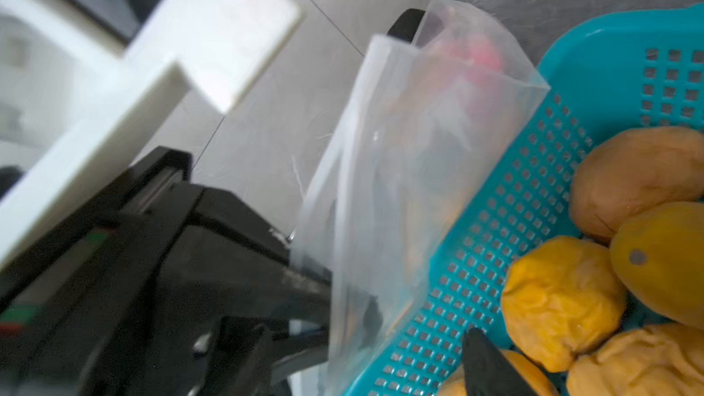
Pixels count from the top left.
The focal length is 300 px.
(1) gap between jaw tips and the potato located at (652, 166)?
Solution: That's about 20.8 centimetres.
